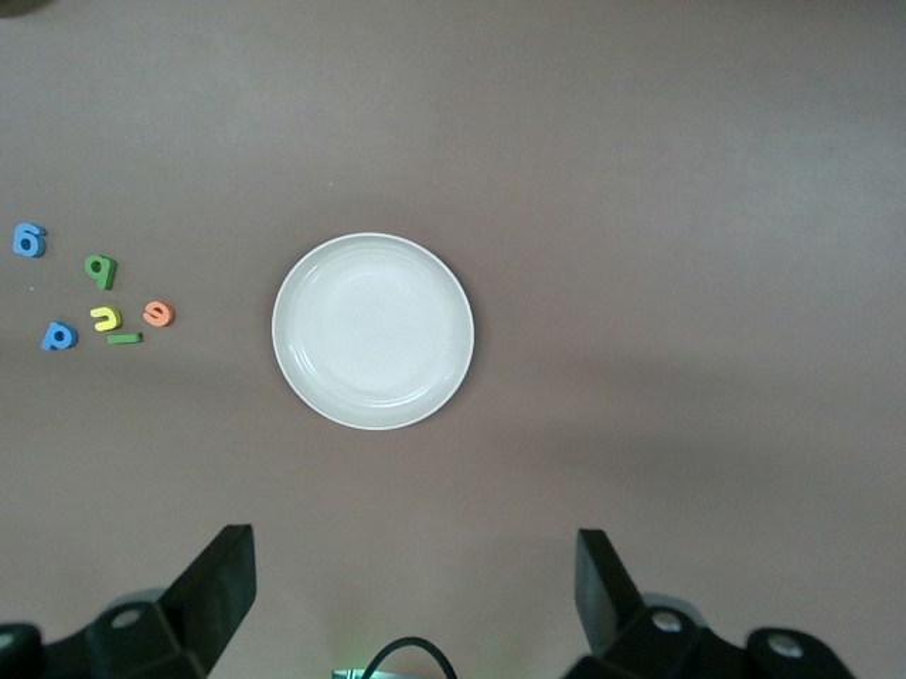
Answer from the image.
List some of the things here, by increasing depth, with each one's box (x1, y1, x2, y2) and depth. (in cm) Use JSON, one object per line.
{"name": "blue letter", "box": [13, 222, 47, 257], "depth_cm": 54.0}
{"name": "orange letter", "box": [143, 301, 174, 327], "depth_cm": 55.6}
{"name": "white plate", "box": [272, 233, 474, 430], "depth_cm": 56.0}
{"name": "blue letter", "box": [41, 321, 78, 351], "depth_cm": 56.4}

